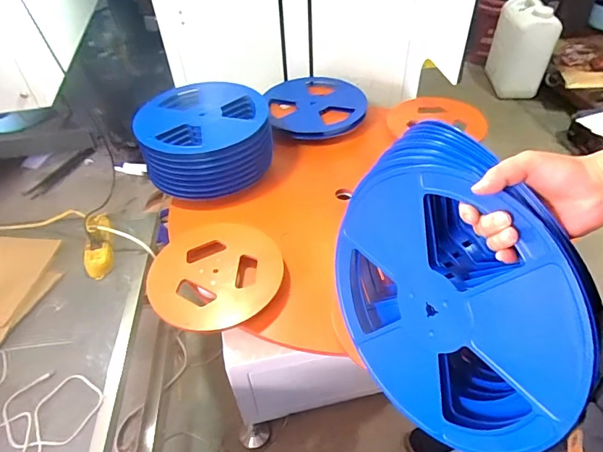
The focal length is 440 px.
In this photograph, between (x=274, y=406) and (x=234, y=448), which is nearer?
(x=274, y=406)

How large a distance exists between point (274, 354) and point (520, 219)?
24.68 inches

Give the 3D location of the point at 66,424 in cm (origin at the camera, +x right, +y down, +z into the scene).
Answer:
(-42.3, 35.9, 78.6)

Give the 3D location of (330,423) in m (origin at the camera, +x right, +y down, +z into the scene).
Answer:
(0.078, 0.543, 1.198)

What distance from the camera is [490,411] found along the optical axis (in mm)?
490

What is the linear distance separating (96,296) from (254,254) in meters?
0.370

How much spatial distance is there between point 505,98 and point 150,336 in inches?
84.58

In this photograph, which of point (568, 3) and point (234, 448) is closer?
point (234, 448)

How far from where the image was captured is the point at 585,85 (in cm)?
207.5

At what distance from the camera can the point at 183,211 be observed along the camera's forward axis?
104.6 centimetres

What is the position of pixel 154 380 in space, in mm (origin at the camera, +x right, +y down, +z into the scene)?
(-433, 456, 1284)

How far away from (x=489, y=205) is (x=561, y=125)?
6.653ft

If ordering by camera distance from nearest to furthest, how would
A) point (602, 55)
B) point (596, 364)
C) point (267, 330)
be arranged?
point (596, 364) → point (267, 330) → point (602, 55)

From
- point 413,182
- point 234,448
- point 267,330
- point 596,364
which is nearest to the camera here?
point 596,364

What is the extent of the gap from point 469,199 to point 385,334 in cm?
22.5

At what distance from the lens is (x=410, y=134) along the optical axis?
50.7cm

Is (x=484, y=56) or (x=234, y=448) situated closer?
(x=234, y=448)

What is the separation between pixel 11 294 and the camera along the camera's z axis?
972 millimetres

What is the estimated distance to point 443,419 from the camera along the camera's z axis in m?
0.509

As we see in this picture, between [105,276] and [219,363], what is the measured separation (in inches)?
18.68

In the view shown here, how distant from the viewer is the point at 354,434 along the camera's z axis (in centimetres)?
119.1

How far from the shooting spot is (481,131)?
1.227 meters

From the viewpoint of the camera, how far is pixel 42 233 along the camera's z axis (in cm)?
112.4
